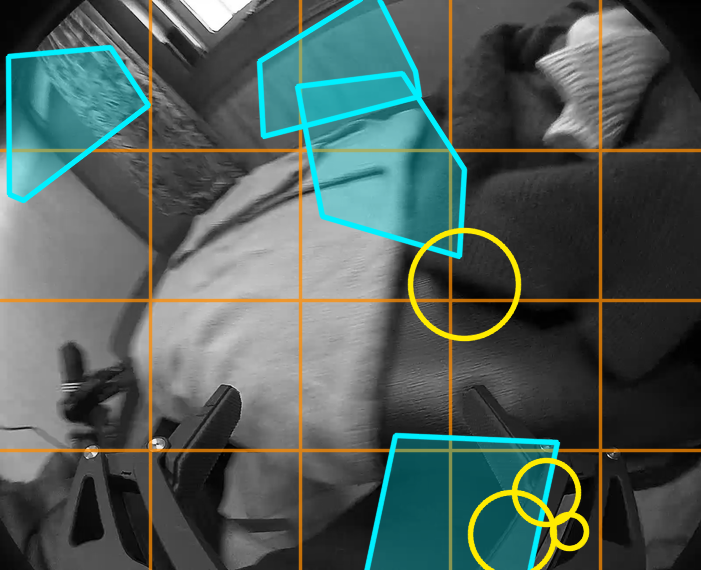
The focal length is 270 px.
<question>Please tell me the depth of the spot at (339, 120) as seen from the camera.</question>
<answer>Looks like 27.5 inches.</answer>
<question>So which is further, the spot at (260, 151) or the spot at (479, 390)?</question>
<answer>The spot at (260, 151) is more distant.</answer>
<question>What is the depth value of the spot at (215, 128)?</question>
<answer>Roughly 29.6 inches from the viewpoint.</answer>
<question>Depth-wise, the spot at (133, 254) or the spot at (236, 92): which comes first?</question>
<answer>It looks like the spot at (236, 92) is nearer.</answer>
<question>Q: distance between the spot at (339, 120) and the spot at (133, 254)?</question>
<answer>About 67.7 inches apart.</answer>
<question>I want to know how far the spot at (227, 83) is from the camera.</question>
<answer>Looks like 23.5 inches.</answer>
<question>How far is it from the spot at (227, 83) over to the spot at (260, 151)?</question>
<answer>~11.8 inches</answer>
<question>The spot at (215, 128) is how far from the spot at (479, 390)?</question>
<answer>They're about 42.5 inches apart.</answer>
